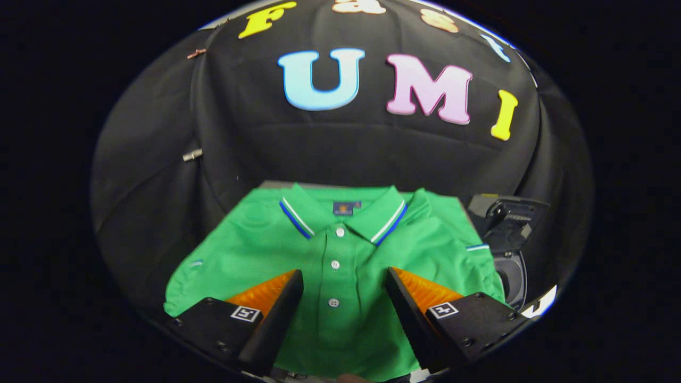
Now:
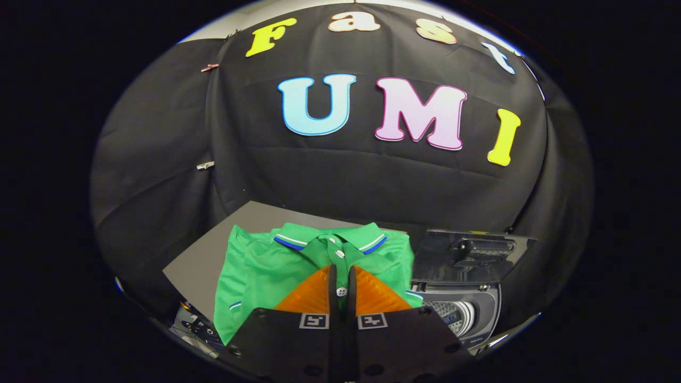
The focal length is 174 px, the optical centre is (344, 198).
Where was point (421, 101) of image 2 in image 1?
[431, 77]
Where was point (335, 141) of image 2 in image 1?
[344, 114]
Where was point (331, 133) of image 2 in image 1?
[339, 107]
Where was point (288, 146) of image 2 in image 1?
[290, 122]
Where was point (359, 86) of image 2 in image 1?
[368, 62]
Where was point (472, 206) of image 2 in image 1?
[478, 177]
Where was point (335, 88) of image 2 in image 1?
[343, 62]
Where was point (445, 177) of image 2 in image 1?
[454, 150]
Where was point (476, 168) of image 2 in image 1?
[481, 141]
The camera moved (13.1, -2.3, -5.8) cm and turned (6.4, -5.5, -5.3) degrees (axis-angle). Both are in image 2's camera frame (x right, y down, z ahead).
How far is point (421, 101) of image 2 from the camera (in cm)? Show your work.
In image 1: (431, 77)
Lens distortion: too large to triangulate
Estimated depth ≈ 54.0 cm
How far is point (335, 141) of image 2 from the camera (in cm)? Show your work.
In image 1: (344, 114)
Lens distortion: too large to triangulate
Estimated depth ≈ 71.0 cm
